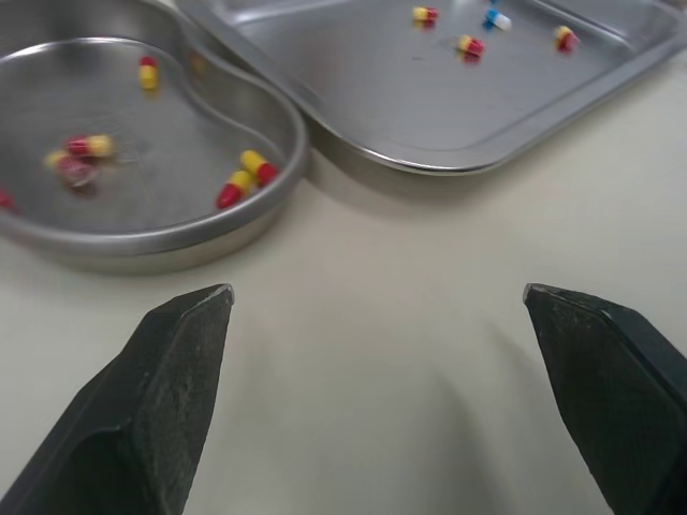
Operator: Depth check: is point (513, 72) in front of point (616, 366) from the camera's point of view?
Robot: no
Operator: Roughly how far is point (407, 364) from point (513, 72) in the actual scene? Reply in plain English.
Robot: Looks like 8.5 in.
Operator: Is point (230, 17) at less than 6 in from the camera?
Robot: no
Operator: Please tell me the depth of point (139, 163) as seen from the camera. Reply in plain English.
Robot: It's about 6.7 in away.
